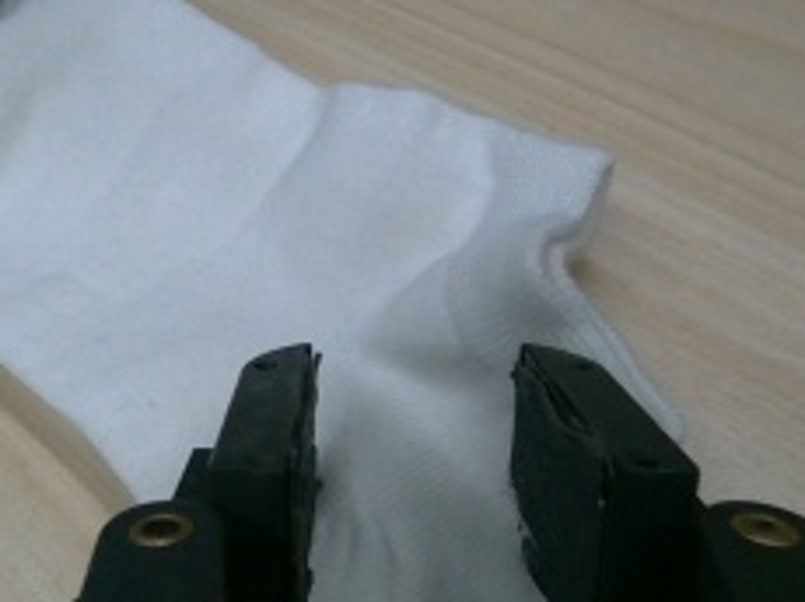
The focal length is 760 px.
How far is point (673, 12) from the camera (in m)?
0.16
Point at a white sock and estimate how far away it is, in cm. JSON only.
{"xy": [173, 211], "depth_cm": 14.3}
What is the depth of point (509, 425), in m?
0.10
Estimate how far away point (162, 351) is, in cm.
12.1
